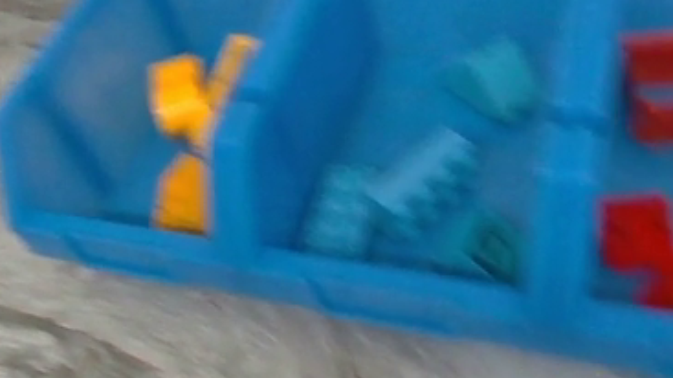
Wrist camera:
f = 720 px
Q: What width must the gripper clear to close on the blue lego @ (492, 77)?
[A] 6.9 cm [B] 4.3 cm
A: [B]
